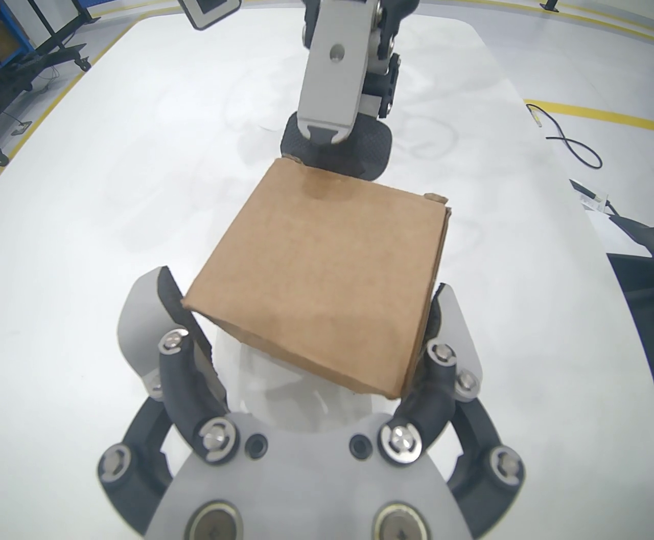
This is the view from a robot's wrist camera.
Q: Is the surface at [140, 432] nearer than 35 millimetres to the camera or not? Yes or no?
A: no
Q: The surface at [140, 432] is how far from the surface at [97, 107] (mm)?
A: The Euclidean distance from the surface at [97, 107] to the surface at [140, 432] measures 392 millimetres.
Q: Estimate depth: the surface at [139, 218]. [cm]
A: The range from the camera to the surface at [139, 218] is 20.2 centimetres.
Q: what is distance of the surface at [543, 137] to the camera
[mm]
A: The surface at [543, 137] sits 249 millimetres from the camera.
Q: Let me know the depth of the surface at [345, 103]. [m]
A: The z-distance from the camera to the surface at [345, 103] is 0.085 metres.
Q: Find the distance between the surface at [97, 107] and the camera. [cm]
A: The range from the camera to the surface at [97, 107] is 27.8 centimetres.
